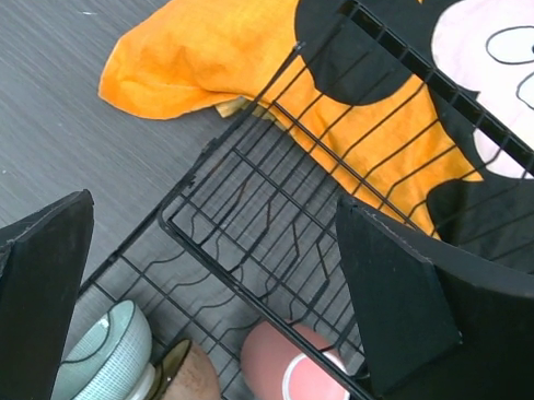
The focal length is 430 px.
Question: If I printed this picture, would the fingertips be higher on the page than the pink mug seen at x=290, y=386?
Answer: yes

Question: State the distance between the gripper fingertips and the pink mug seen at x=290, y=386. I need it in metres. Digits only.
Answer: 0.261

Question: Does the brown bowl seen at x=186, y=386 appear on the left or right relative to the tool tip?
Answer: left

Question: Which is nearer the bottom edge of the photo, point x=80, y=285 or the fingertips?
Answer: point x=80, y=285

